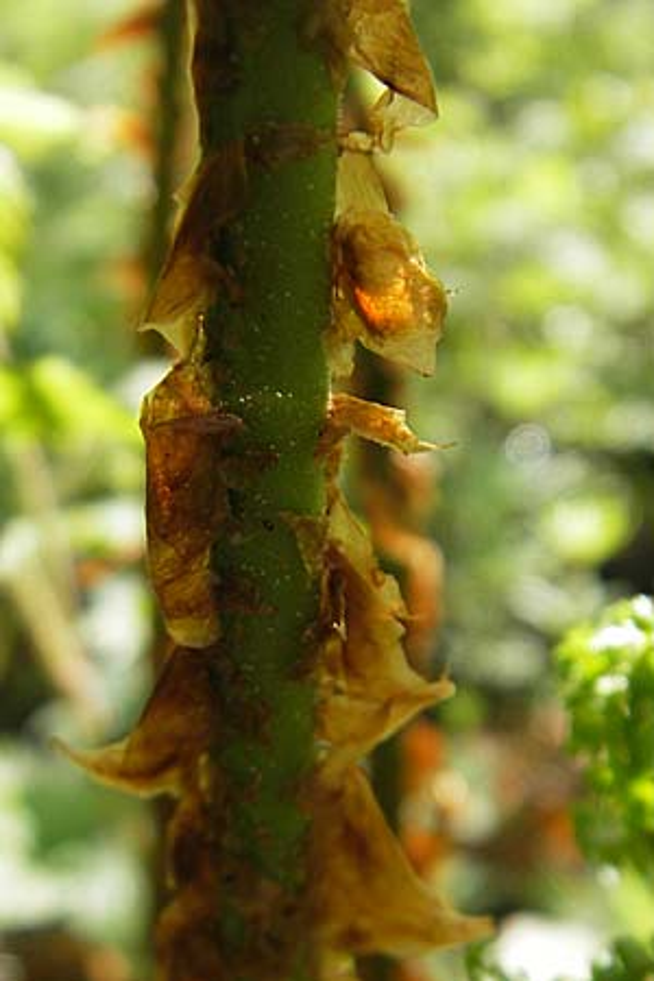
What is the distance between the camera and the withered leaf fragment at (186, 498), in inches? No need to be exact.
About 4 in from the camera.

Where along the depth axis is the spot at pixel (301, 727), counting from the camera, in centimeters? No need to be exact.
Maybe 11 cm.

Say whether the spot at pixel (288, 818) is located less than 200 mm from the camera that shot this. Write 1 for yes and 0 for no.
1

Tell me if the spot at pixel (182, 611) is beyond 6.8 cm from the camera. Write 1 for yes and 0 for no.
1

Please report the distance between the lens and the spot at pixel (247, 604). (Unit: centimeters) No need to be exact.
About 11 cm.

